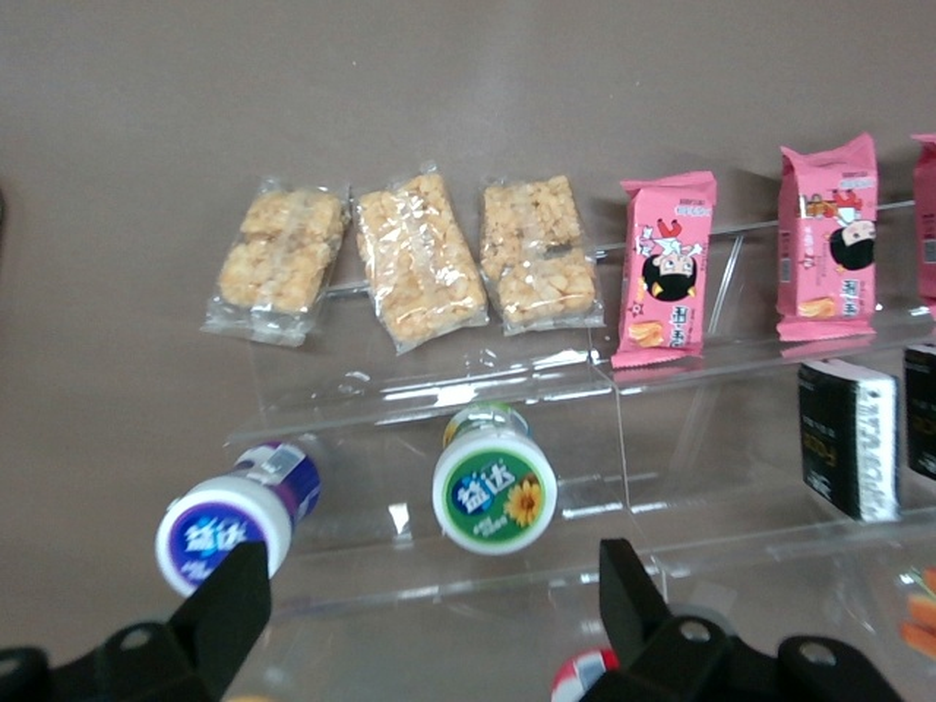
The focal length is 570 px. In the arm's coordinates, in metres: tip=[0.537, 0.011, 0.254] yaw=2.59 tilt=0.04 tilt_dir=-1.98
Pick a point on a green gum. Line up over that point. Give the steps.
Green gum: pixel (496, 489)
Spot straight below the gripper: (454, 452)
Gap right in the picture ≈ 0.018 m
Gap up in the picture ≈ -0.016 m
Picture right, in the arm's axes = (cos(yaw), sin(yaw)) = (cos(2.59), sin(2.59)) = (-0.852, 0.524)
Picture up, in the arm's axes = (-sin(yaw), cos(yaw)) = (-0.524, -0.852)
Move = gap right × picture right + gap up × picture up = 0.018 × (-0.852, 0.524) + (-0.016) × (-0.524, -0.852) = (-0.007, 0.023) m
New position = tip + move = (0.537, 0.011) + (-0.007, 0.023) = (0.530, 0.034) m
Distance to move = √((-0.007)² + 0.023²) = 0.024 m
Lined up before the move (within 0.02 m)? 0.024 ≥ 0.02, so no
